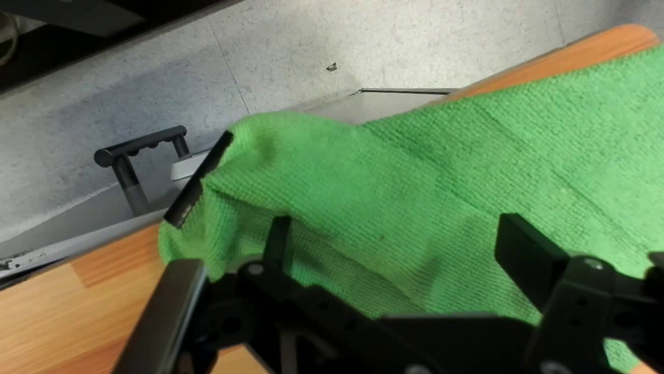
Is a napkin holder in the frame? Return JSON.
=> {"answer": false}
